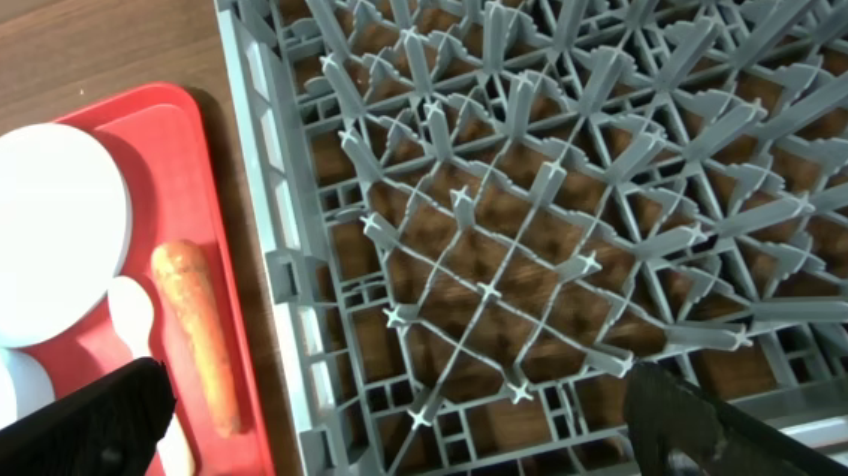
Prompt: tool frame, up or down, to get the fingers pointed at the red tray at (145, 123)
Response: Down.

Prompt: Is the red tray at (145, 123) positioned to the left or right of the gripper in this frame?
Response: Left.

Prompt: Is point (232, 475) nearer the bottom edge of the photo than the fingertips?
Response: Yes.

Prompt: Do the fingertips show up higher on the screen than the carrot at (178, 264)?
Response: No.

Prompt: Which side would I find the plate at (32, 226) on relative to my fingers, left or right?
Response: Left.

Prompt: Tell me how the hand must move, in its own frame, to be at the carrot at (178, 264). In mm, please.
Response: Left: 155 mm, down: 110 mm, forward: 223 mm.

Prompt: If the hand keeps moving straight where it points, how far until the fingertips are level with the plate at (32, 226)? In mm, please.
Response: 293 mm.

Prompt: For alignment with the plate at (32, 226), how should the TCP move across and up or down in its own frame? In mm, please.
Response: Left: 312 mm, down: 116 mm.

